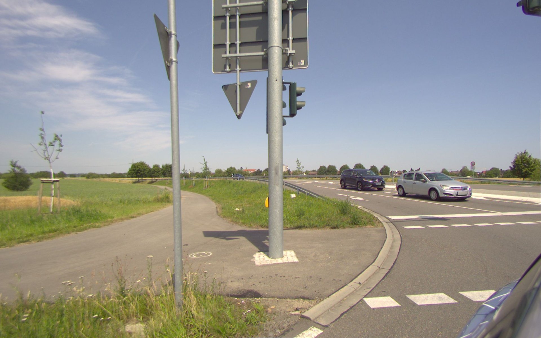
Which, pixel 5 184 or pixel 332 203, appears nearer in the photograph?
pixel 332 203

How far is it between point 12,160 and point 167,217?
71031mm

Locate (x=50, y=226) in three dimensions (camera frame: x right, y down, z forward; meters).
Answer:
(-7.00, 1.89, 9.04)

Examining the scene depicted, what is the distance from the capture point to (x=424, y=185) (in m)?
14.5

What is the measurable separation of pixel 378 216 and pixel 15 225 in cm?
1226

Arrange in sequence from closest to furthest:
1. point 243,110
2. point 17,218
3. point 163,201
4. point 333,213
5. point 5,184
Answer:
point 243,110, point 333,213, point 17,218, point 163,201, point 5,184

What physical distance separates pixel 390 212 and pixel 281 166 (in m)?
6.83

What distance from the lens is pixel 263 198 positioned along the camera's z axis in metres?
21.0

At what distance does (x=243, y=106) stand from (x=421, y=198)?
12735 millimetres

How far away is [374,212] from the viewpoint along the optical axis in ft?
34.4

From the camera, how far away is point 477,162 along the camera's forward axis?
37.4m

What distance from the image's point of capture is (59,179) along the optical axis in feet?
45.7

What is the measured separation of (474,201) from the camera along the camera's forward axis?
12815 millimetres

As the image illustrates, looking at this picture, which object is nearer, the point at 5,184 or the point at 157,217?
the point at 157,217

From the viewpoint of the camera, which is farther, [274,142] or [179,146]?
[274,142]

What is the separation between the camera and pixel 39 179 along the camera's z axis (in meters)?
13.5

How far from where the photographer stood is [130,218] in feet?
38.7

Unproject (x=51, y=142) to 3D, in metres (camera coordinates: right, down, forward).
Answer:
(-10.54, -1.11, 13.69)

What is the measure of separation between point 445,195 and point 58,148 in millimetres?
19454

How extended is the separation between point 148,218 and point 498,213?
1275 centimetres

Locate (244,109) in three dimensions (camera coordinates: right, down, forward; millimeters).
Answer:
(-441, -1087, 5651)

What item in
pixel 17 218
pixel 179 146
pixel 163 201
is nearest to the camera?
pixel 179 146

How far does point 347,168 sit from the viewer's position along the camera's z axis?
24.1 meters
